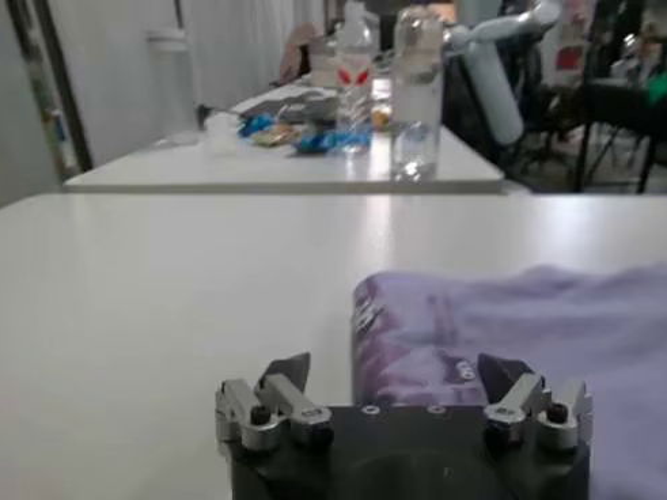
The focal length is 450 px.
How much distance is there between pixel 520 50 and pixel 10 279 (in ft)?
12.80

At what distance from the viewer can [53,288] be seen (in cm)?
35.3

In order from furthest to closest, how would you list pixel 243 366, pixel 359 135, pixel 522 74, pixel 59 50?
pixel 522 74 → pixel 59 50 → pixel 359 135 → pixel 243 366

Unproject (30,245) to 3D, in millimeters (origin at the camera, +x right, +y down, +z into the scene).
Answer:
(-278, -4, 432)

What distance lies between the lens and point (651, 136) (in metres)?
2.19

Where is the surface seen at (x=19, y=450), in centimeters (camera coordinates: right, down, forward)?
(-14.2, 9.1, 21.1)

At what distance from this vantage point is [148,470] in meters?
0.20

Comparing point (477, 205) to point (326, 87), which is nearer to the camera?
point (477, 205)

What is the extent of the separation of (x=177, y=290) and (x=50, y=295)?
3.63 inches

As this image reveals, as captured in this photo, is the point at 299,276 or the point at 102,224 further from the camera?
the point at 102,224

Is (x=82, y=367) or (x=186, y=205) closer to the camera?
(x=82, y=367)

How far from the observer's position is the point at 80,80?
72.94 inches

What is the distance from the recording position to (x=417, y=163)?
61.6 cm

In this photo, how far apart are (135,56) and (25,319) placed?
7.618 feet

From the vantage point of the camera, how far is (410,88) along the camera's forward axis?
0.58 m

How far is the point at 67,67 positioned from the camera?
1.78 meters

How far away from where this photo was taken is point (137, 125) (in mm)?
2308

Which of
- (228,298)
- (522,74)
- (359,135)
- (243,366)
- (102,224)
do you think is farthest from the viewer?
(522,74)

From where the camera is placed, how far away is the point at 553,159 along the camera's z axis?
3.73m

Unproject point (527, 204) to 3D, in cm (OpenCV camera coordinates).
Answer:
(22.0, -5.1, 49.1)

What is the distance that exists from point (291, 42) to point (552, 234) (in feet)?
15.63

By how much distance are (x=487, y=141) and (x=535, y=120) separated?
1.56m

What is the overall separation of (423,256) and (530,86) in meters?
3.64
